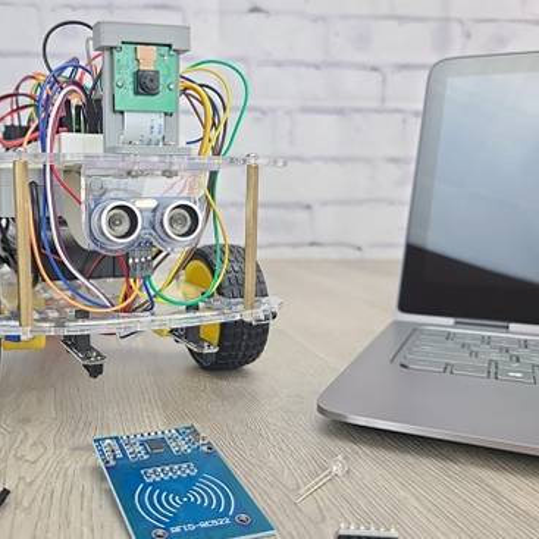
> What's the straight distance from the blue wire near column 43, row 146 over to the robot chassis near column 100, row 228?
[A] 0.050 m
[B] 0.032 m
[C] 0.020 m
[A] 0.050 m
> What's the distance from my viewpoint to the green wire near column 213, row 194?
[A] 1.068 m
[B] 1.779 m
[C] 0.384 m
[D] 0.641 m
[C] 0.384 m
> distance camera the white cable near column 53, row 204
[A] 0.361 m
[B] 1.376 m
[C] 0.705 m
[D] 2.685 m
[A] 0.361 m
